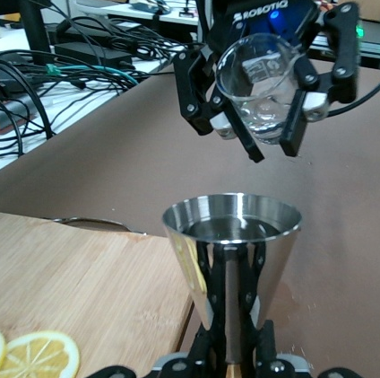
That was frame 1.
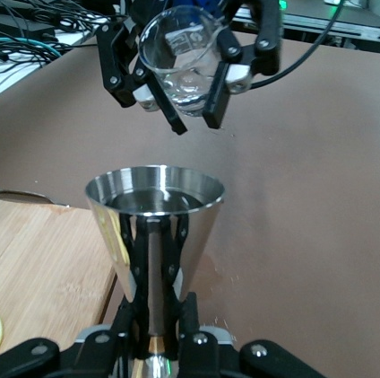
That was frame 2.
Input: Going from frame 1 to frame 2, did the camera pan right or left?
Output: Right.
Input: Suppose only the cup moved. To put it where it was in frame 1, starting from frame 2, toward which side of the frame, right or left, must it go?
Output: Right.
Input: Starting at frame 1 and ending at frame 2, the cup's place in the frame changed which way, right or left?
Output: Left.
